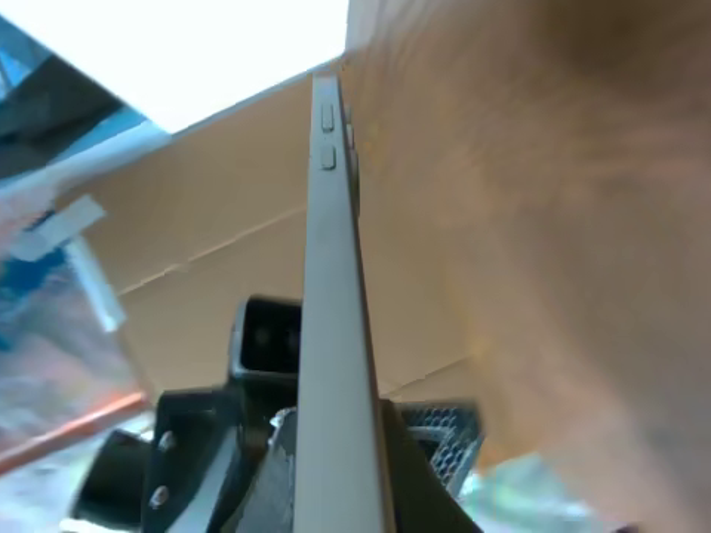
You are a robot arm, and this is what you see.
The range from the camera to the spot at (702, 388) is 11.8 inches.
The spot at (517, 273) is at a depth of 20.4 inches.
Checking the spot at (446, 154) against the spot at (667, 253), the one with less depth is the spot at (667, 253).
